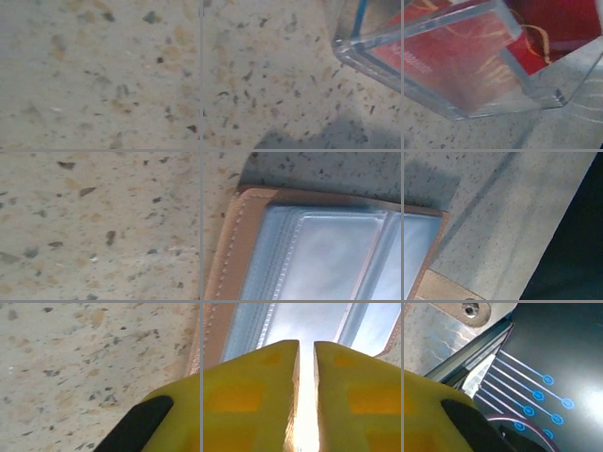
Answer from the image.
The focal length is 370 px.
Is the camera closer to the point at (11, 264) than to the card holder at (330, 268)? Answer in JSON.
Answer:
{"answer": true}
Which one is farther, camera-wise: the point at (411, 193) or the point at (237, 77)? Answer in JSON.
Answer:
{"answer": "point at (411, 193)"}
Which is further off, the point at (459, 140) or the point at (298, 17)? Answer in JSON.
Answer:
{"answer": "point at (459, 140)"}
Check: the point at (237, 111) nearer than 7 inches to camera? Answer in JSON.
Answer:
{"answer": true}
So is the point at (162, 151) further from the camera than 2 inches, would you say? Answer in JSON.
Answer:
{"answer": true}
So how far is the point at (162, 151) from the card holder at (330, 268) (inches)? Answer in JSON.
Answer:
{"answer_in": 3.2}
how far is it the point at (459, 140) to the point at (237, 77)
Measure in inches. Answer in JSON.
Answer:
{"answer_in": 6.0}
